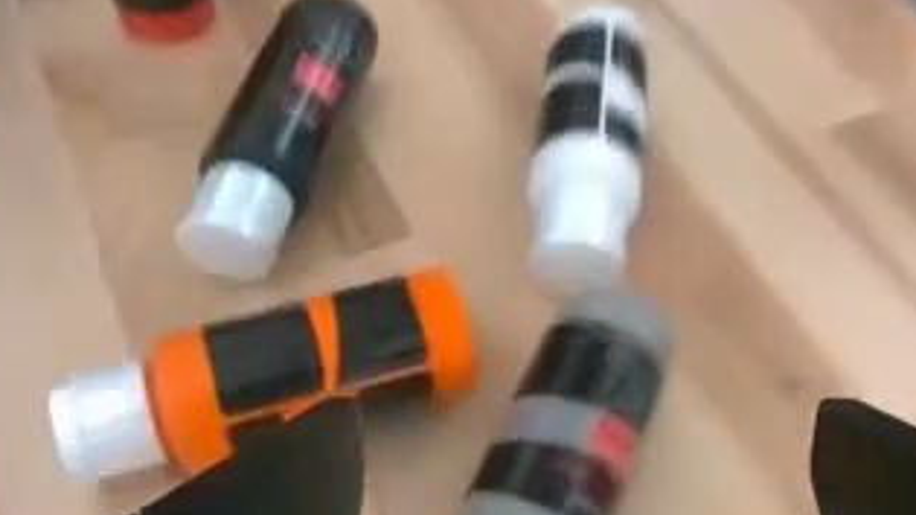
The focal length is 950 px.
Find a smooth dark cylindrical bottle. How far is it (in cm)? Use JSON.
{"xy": [315, 59], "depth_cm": 28.6}
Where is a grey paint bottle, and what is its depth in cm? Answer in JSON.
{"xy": [559, 461], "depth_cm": 21.1}
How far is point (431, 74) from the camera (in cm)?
33.3
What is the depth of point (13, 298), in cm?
26.5
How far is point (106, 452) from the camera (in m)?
0.223
